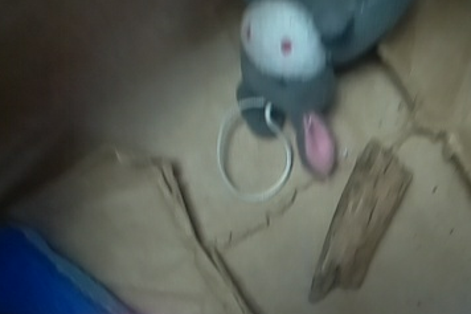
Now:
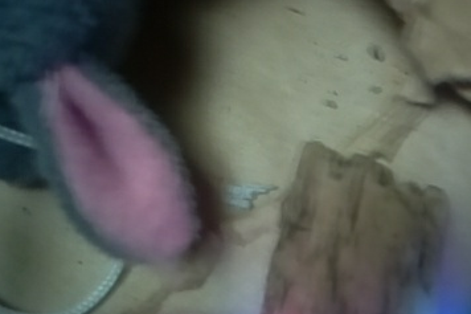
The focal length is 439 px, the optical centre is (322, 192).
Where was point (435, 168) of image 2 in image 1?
[412, 155]
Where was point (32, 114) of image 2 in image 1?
[296, 123]
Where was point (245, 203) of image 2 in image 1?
[344, 155]
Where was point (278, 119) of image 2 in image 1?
[360, 128]
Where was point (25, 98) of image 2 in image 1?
[295, 118]
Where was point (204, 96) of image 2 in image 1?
[334, 114]
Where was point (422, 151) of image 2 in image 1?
[408, 148]
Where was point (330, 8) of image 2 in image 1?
[385, 88]
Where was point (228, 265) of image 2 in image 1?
[335, 177]
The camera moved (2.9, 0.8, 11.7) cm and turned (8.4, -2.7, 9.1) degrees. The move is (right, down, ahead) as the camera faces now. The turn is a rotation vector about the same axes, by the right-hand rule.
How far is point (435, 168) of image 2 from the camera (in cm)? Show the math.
In image 1: (412, 155)
Lens distortion: small
Without the rotation = (412, 155) rotated by (-8.4, 2.7, -9.1) degrees = (431, 204)
Parallax in y = 204 − 168 = 36 px
Pixels from centre = 204 − 192 = 12 px
Depth = (focal length × move down − pixels from centre × move ahead) / parallax = (439 × 0.8 − 12 × 11.7) / 36 = (351.2 − 140.4) / 36 = 210.8 / 36 = 5.9 cm
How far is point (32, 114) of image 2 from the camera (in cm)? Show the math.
In image 1: (296, 123)
Lens distortion: too large to triangulate
Depth by eye ≈ 4.7 cm
